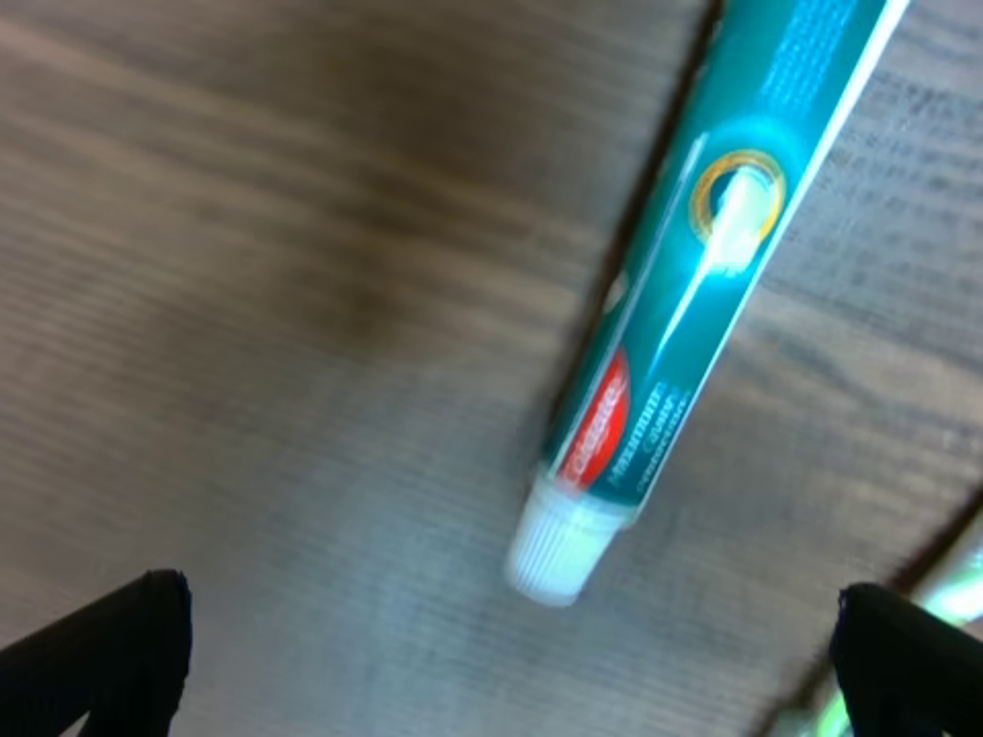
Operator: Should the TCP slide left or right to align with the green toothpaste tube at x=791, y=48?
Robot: right
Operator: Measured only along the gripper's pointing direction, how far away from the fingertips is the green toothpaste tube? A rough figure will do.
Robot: 4 centimetres
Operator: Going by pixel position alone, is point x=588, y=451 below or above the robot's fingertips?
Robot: above
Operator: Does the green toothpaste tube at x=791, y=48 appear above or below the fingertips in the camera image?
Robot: above
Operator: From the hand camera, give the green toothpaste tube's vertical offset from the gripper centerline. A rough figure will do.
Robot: 7 centimetres up
